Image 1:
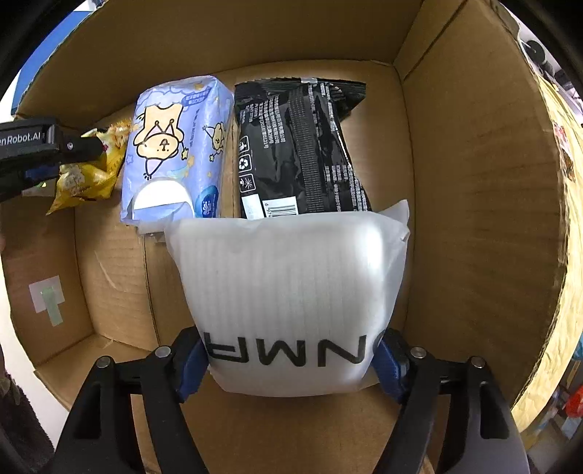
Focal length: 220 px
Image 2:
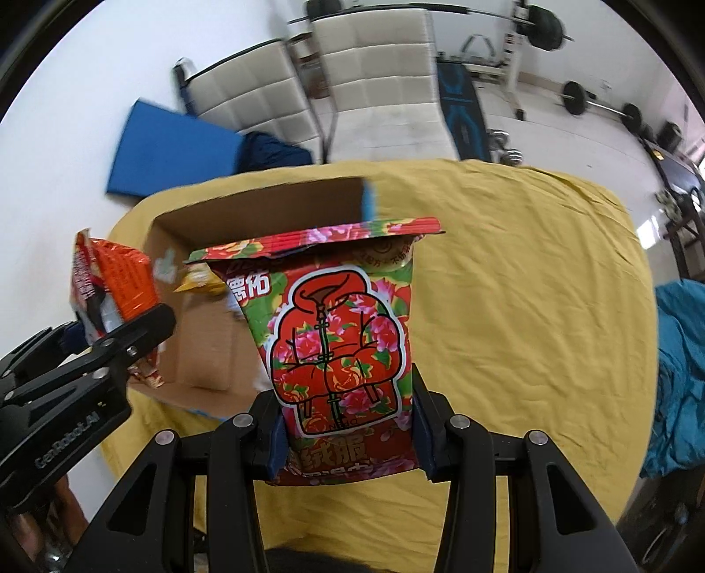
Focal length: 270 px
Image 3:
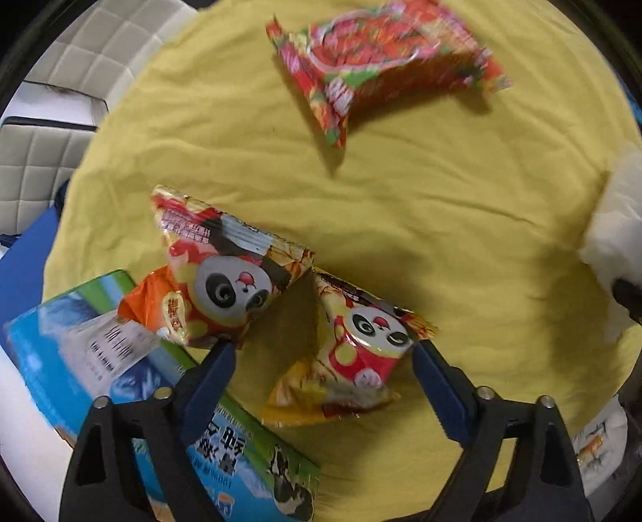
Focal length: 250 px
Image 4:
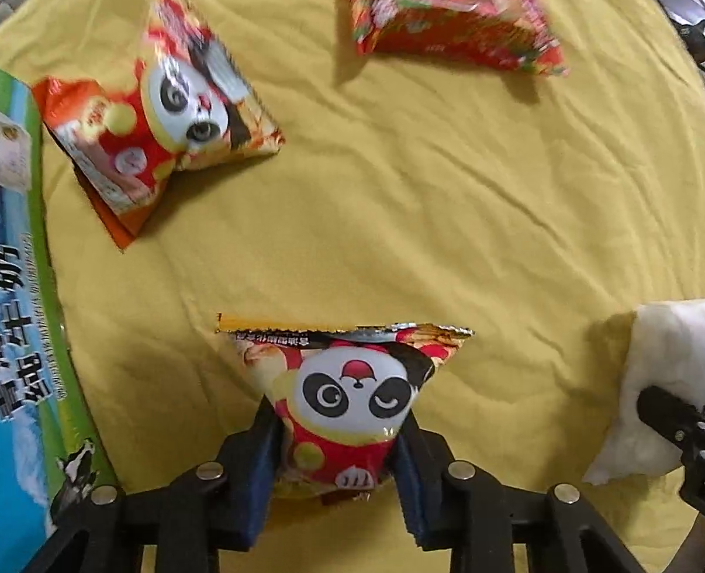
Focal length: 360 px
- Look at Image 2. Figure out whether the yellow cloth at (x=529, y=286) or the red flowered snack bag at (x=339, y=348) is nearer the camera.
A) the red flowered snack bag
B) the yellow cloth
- A)
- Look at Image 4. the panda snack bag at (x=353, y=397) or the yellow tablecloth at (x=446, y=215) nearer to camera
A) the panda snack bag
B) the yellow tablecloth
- A)
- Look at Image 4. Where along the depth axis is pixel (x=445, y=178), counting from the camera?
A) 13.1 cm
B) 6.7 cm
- A)
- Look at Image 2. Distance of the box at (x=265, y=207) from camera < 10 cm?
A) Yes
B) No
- B)
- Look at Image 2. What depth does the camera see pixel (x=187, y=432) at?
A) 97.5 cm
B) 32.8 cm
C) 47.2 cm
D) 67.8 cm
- B)
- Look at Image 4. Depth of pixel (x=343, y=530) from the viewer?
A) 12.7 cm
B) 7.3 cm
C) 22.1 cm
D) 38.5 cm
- A)
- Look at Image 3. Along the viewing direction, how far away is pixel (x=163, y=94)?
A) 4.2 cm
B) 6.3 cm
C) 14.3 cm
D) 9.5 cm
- D)
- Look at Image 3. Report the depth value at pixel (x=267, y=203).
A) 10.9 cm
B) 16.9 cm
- A)
